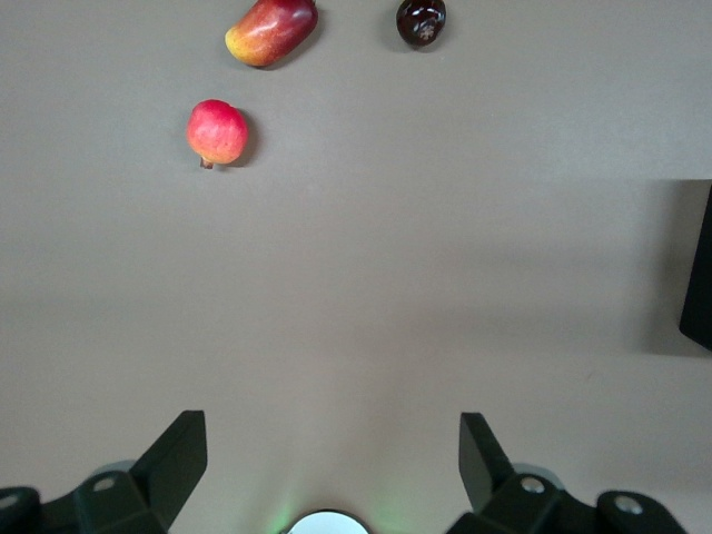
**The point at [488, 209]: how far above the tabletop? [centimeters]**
Approximately 0.0 centimetres.

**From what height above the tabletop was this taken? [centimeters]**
Approximately 61.8 centimetres.

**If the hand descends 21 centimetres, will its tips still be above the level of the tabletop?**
Yes.

